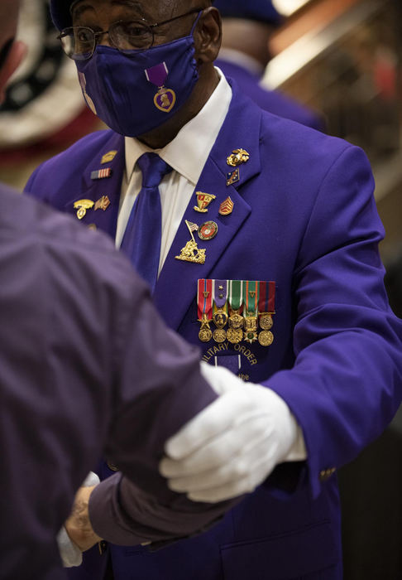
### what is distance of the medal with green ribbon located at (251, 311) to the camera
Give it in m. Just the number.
1.24

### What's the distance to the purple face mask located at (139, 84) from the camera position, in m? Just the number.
1.29

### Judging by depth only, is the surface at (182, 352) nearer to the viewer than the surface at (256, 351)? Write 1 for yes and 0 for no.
1

